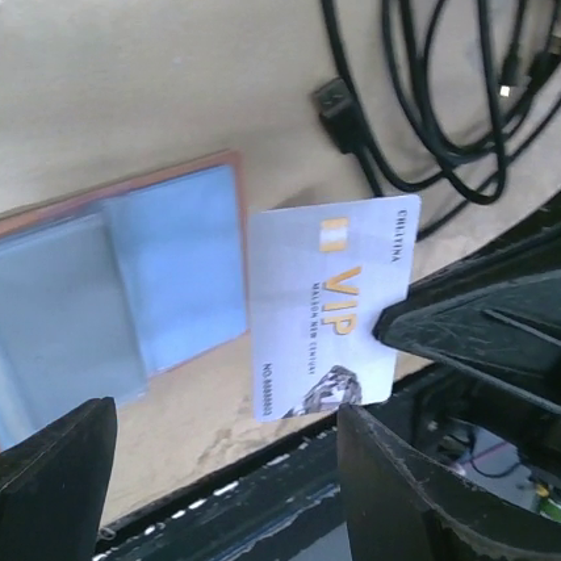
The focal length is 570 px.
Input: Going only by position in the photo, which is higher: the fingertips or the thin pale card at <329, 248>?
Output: The thin pale card at <329, 248>.
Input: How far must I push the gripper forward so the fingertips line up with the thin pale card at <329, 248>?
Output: Approx. 51 millimetres.
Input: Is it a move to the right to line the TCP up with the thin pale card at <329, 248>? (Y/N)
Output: Y.
